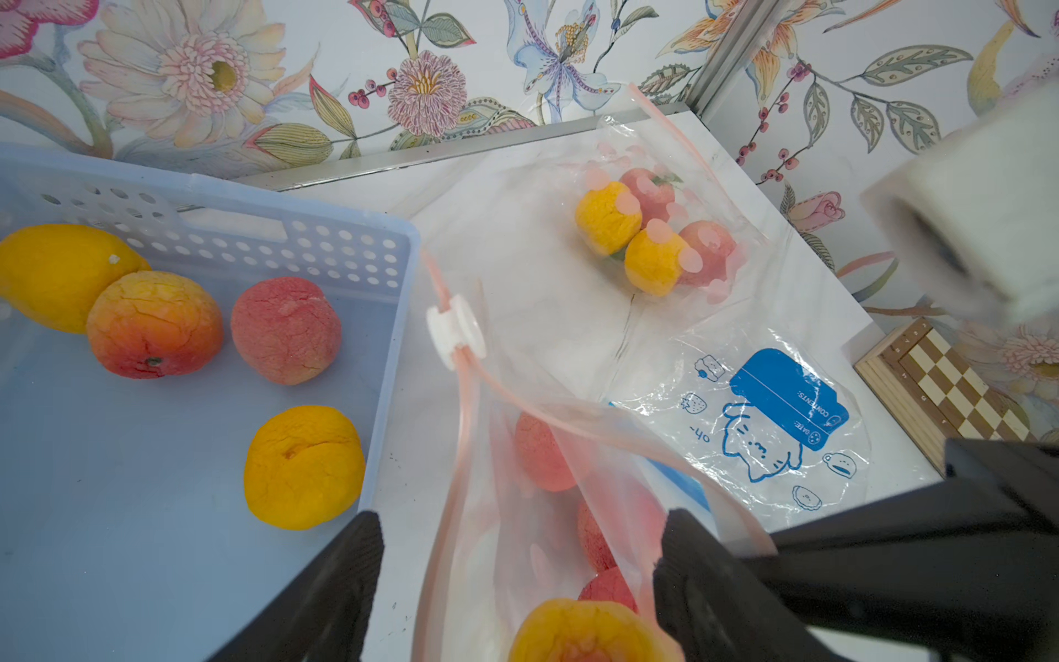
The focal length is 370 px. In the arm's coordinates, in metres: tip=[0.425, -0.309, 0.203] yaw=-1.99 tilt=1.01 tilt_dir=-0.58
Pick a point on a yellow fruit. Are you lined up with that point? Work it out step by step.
Yellow fruit: pixel (303, 474)
Spot straight below the gripper: (458, 542)
Error right in the picture ~ -0.091 m
Error up in the picture ~ 0.030 m
Picture right, in the arm's axes = (cos(yaw), sin(yaw)) = (cos(-1.99), sin(-1.99)) = (-0.407, -0.913)
Picture up, in the arm's axes = (-sin(yaw), cos(yaw)) = (0.913, -0.407)
Move = error right * picture right + error up * picture up = -0.091 * (-0.407, -0.913) + 0.030 * (0.913, -0.407) = (0.064, 0.071) m
New position = tip + move = (0.425, -0.309) + (0.064, 0.071) = (0.489, -0.238) m
Length of the move = sqrt(0.064**2 + 0.071**2) = 0.096 m
Lined up (within 0.02 m)? 0.096 >= 0.02, so no
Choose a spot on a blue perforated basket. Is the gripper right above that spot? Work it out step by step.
Blue perforated basket: pixel (141, 564)
Spot straight below the gripper: (458, 542)
Error right in the picture ~ -0.179 m
Error up in the picture ~ -0.011 m
Picture right, in the arm's axes = (cos(yaw), sin(yaw)) = (cos(-1.99), sin(-1.99)) = (-0.407, -0.913)
Picture up, in the arm's axes = (-sin(yaw), cos(yaw)) = (0.913, -0.407)
Move = error right * picture right + error up * picture up = -0.179 * (-0.407, -0.913) + (-0.011) * (0.913, -0.407) = (0.063, 0.168) m
New position = tip + move = (0.425, -0.309) + (0.063, 0.168) = (0.488, -0.141) m
Length of the move = sqrt(0.063**2 + 0.168**2) = 0.179 m
Lined up (within 0.02 m)? 0.179 >= 0.02, so no
